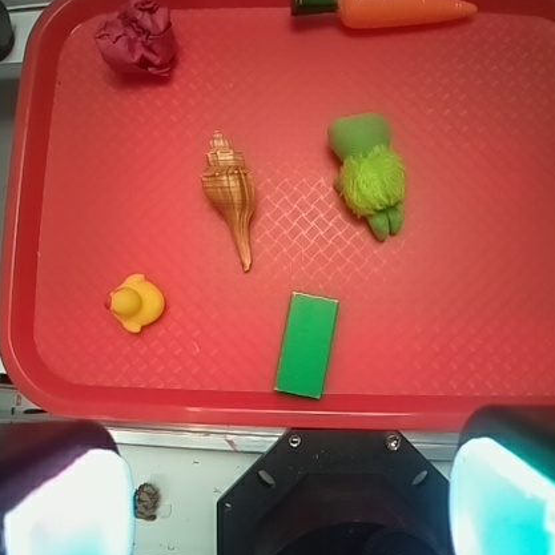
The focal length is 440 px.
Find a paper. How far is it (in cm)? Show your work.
Location: (136, 37)
Edge pixels: (118, 72), (166, 6)
Span in the image = √((166 − 118)² + (72 − 6)²) = 82 px
True span ≈ 5.2 cm
Distance = focal length × true span ÷ span in the image = 440 × 5.2 ÷ 82 = 27.9 cm
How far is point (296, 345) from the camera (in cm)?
27.4
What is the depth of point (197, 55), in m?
0.308
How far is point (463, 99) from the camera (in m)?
0.296
